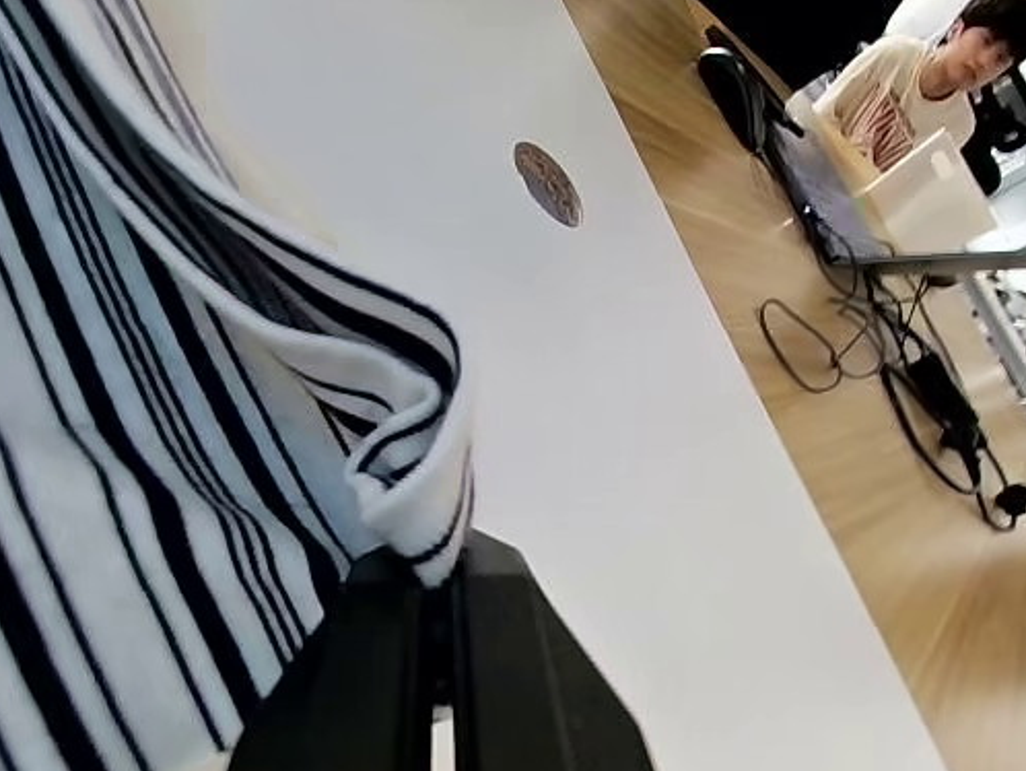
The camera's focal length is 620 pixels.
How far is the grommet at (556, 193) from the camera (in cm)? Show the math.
True size ~ 4.9 cm
Endpoints: (512, 149), (582, 219)
Size in the image = sqrt((582 - 512)**2 + (219 - 149)**2) = 99 px
Depth = focal length * true size / size in the image = 620 * 4.9 / 99 = 30.7 cm
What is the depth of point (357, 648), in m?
0.068
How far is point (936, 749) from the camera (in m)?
0.316
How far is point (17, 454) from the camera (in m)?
0.109
